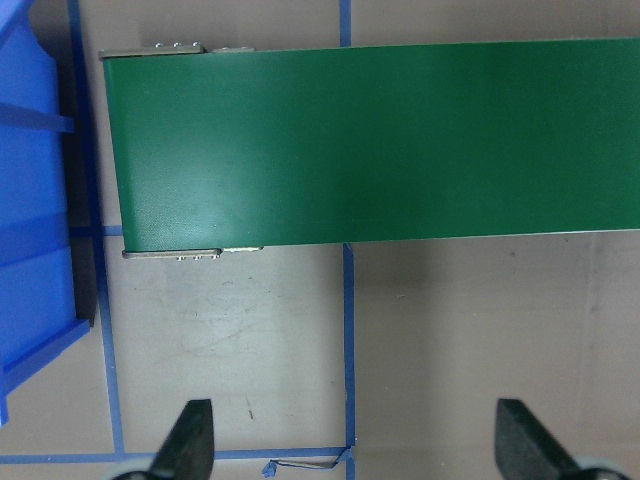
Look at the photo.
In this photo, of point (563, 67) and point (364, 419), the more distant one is point (364, 419).
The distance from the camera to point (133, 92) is 346 millimeters.
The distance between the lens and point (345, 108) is 351 millimeters.
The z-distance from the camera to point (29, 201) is 363 millimeters.
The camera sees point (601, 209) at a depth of 365 millimeters.
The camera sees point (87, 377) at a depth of 455 millimeters.
